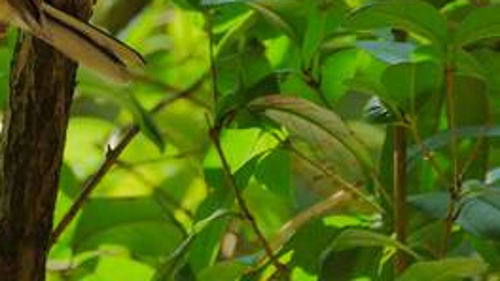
Quick one: depth of the sunlit leaf located at (315, 128)? I need it in centimeters. Roughly is fine.
=> The sunlit leaf located at (315, 128) sits about 91 cm away.
